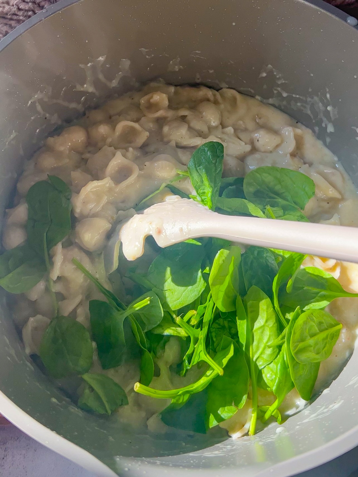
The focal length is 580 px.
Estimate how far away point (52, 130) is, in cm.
35.2
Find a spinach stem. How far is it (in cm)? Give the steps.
Pixel: (253, 389)
Edges: (250, 331), (253, 434)
Apparent size = sqrt((253 - 250)^2 + (434 - 331)^2) = 103 px
Actual size: about 5.1 cm
Depth = focal length * actual size / apparent size = 580 * 5.1 / 103 = 28.7 cm
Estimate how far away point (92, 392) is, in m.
0.296
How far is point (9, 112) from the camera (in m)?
0.314
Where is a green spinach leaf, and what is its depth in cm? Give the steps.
Pixel: (194, 385)
Edges: (144, 395), (232, 355)
Apparent size = sqrt((232 - 144)^2 + (395 - 355)^2) = 97 px
Actual size: about 4.7 cm
Depth = focal length * actual size / apparent size = 580 * 4.7 / 97 = 28.1 cm
